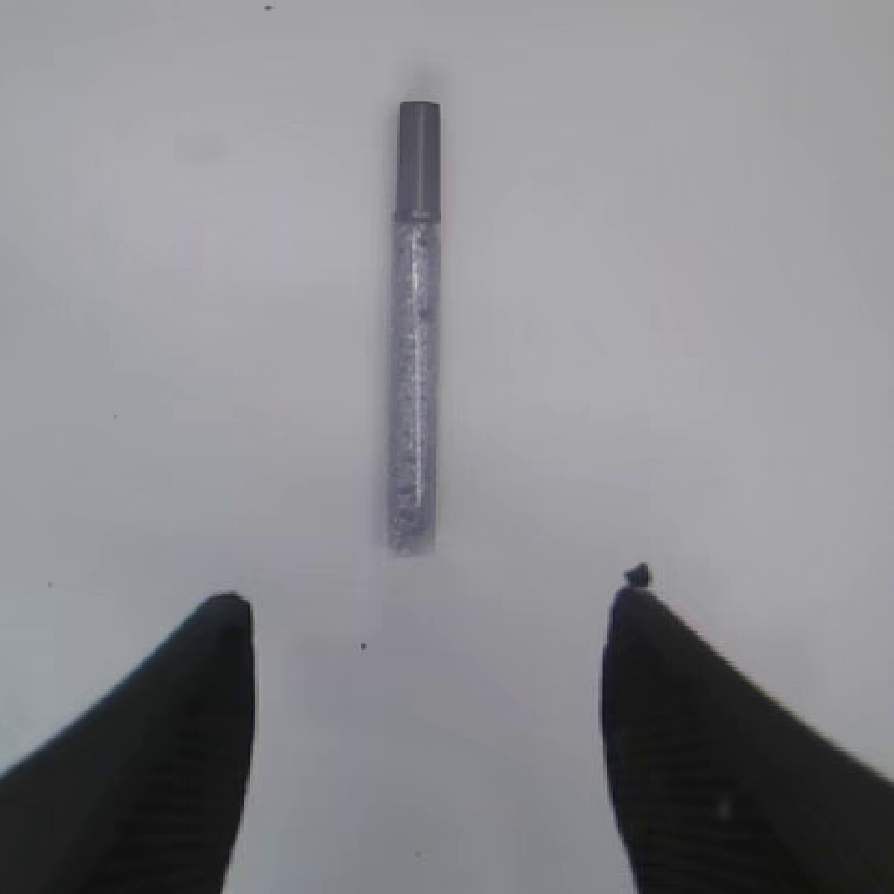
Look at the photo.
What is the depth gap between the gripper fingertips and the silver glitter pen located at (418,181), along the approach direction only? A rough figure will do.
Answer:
6 inches
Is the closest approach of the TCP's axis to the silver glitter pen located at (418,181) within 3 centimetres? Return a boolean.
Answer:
False
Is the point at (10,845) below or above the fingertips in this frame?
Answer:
Below
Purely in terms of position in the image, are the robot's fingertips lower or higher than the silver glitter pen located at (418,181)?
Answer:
Lower
